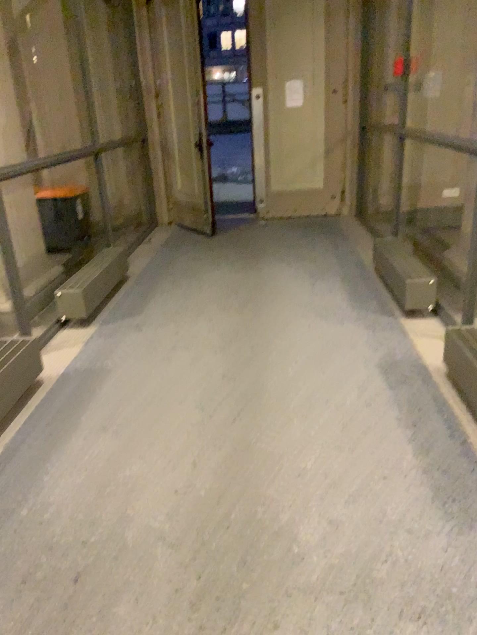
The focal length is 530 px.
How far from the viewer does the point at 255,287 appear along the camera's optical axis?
4.15 meters

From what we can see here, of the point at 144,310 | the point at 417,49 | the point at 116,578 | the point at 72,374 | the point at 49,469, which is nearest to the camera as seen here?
the point at 116,578

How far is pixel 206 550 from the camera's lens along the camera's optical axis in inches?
70.4

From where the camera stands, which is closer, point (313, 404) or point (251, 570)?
point (251, 570)

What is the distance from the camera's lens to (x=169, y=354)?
3.17 meters

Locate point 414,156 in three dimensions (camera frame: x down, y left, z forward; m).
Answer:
(-1.40, -1.60, 4.76)

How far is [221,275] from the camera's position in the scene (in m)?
4.48

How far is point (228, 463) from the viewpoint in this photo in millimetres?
2205

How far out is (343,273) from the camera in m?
4.39

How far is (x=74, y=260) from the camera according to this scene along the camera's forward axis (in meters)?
4.65

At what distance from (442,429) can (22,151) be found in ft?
11.3

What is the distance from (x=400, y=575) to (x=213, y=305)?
2.47m

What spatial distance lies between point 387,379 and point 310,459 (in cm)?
79

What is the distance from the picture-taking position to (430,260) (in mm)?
3727

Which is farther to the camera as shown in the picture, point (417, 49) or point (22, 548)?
point (417, 49)

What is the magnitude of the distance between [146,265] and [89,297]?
115 cm

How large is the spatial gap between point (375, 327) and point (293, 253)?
1.74m

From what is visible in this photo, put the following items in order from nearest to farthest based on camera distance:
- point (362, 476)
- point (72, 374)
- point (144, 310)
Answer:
point (362, 476) → point (72, 374) → point (144, 310)

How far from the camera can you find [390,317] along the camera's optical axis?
11.6 ft

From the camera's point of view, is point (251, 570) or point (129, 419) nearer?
point (251, 570)

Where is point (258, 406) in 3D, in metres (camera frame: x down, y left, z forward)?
(0.48, -0.10, 2.60)

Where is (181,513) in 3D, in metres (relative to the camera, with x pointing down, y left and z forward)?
(0.75, 0.21, 1.95)

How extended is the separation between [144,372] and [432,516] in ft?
5.56
